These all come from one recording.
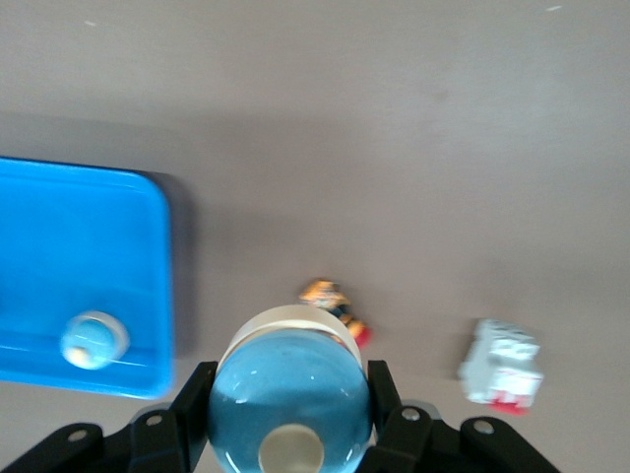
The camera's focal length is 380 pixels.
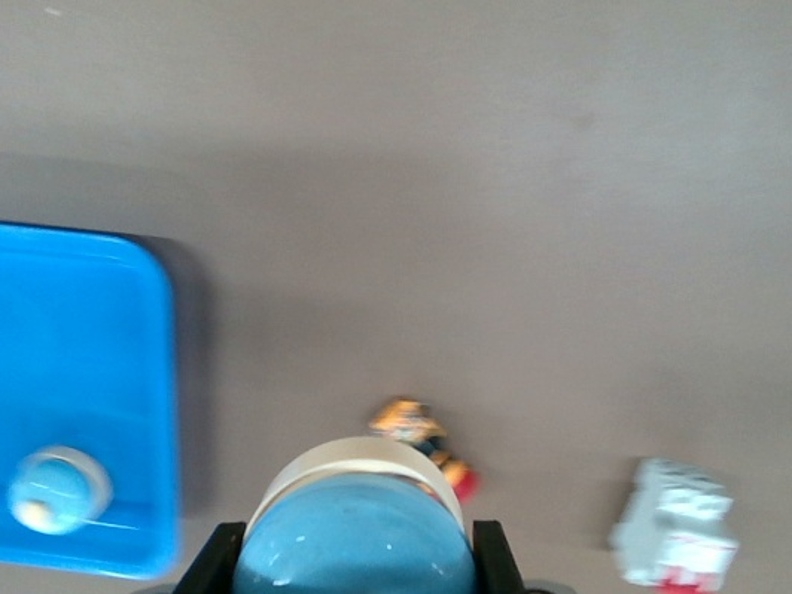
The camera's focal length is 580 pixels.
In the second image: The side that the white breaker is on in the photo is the right.
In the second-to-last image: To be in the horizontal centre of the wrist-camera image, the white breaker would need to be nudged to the left.
